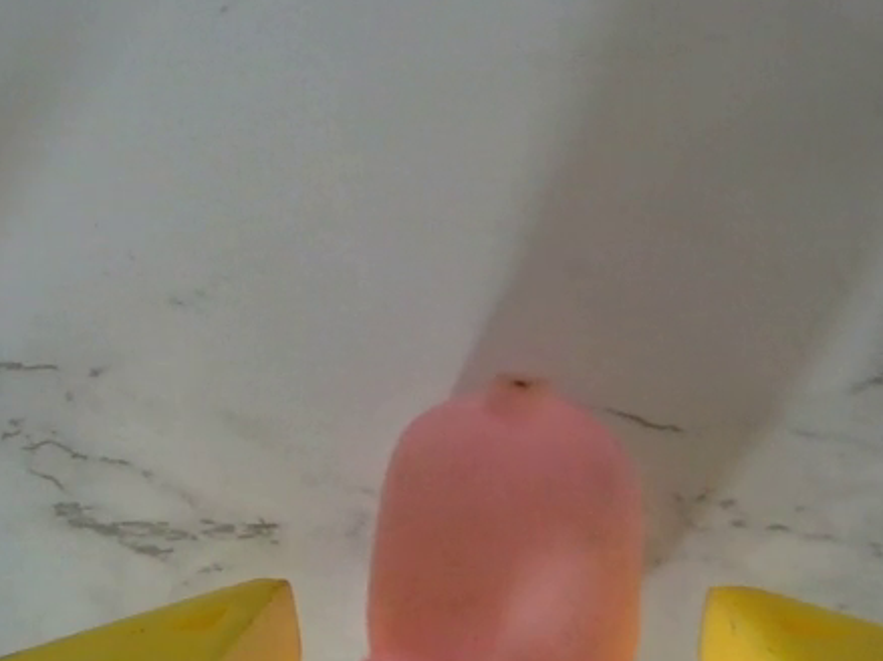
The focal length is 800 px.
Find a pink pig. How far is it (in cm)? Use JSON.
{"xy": [500, 595], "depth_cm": 7.8}
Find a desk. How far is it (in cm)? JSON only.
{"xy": [154, 131], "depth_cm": 10.1}
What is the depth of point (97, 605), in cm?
10.6
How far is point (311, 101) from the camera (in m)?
0.100
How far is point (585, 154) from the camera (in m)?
0.100
